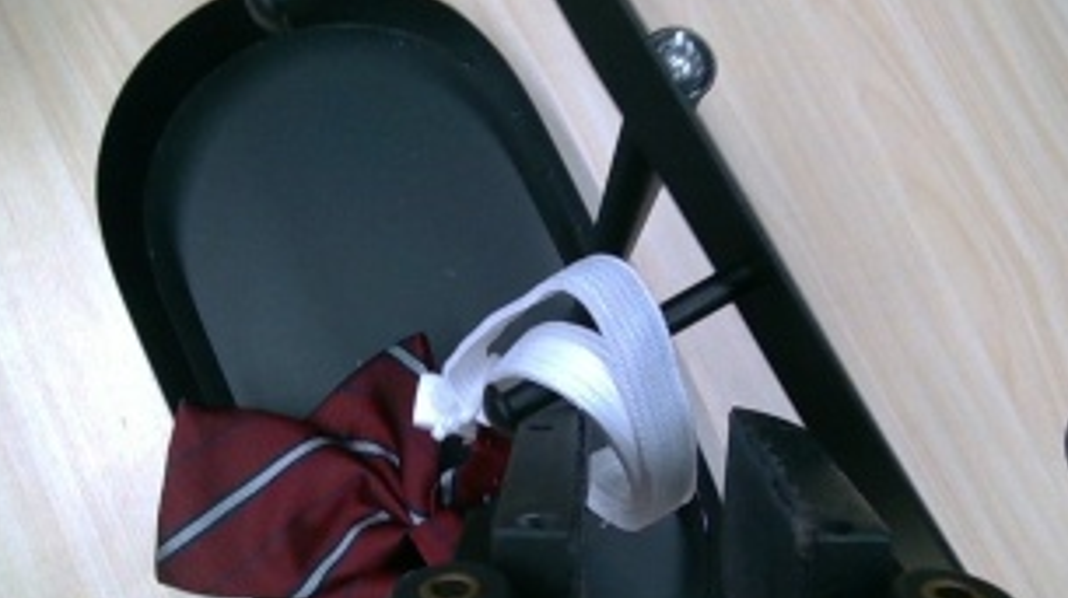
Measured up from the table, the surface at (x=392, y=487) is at 3.3 cm.
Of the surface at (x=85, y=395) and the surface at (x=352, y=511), the surface at (x=85, y=395) is lower.
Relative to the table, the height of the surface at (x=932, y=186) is 0.0 cm.
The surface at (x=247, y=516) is 3.4 cm above the table.
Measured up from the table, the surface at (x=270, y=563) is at 3.4 cm.
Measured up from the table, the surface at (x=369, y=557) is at 2.9 cm.
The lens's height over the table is 28.9 cm.
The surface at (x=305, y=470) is 3.1 cm above the table.
